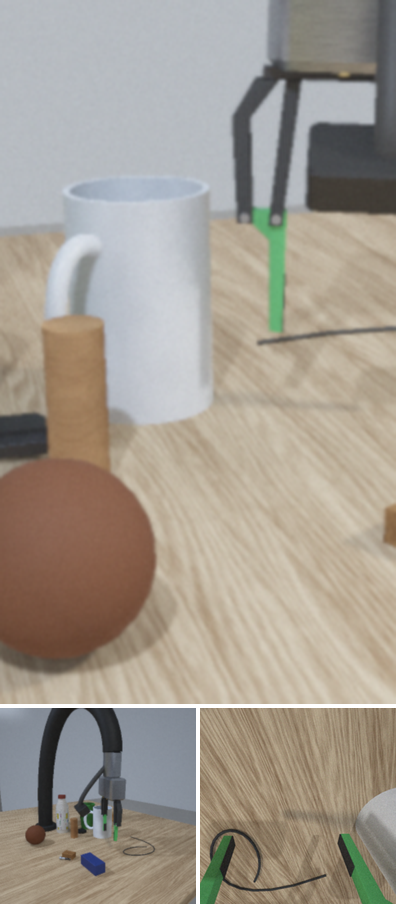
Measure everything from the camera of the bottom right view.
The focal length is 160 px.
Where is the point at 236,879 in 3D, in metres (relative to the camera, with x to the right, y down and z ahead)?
(-0.084, 0.100, 0.210)

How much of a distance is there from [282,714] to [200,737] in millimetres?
62

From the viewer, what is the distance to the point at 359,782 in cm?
14.9

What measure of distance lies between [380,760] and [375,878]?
0.590ft

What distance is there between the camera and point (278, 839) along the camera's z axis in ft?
0.581

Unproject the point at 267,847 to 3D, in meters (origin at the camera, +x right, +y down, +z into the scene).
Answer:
(-0.035, 0.049, 0.182)

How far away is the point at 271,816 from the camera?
0.158m

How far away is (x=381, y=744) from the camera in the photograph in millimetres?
133

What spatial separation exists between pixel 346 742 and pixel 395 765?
0.165ft

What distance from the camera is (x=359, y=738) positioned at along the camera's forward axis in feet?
0.420

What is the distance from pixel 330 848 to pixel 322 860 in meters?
0.022

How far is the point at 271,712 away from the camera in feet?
0.361

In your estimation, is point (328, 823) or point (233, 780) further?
point (328, 823)

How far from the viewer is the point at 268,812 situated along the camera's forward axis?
0.510 feet

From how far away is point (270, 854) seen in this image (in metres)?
0.189

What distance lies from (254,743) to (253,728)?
0.40 inches

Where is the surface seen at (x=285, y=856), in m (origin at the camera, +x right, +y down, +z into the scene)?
(-0.015, 0.061, 0.193)

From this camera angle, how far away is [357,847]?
199 mm

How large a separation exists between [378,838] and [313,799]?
63 mm
